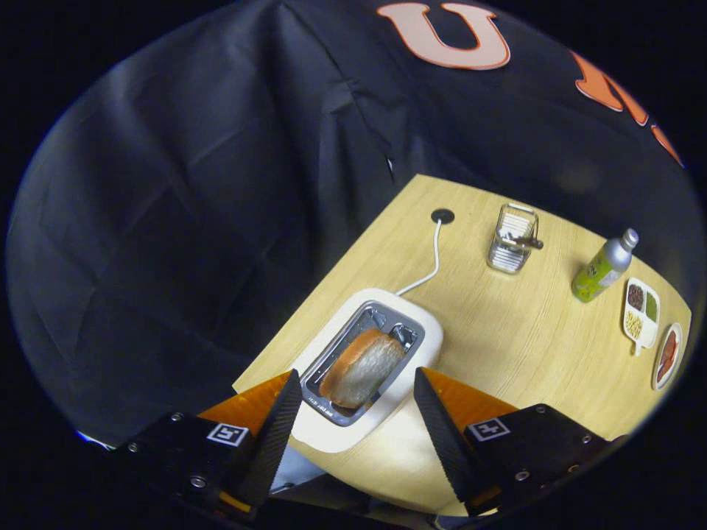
distance from the wooden table at [512, 338] to the white toaster at [423, 331]: 0.222 m
the white toaster at [423, 331] z-depth: 0.233 m
estimated 3D distance, the spot at [402, 156] to the spot at [157, 329]: 1.044 m
measured depth of the wooden table at [512, 338]: 0.324 m
the spot at [311, 450] depth value: 0.307 m
the spot at [398, 333] depth: 0.242 m
the spot at [157, 329] compared to the spot at [402, 156], nearer: The spot at [157, 329]
range the spot at [253, 177] to the spot at [311, 450]: 0.771 m
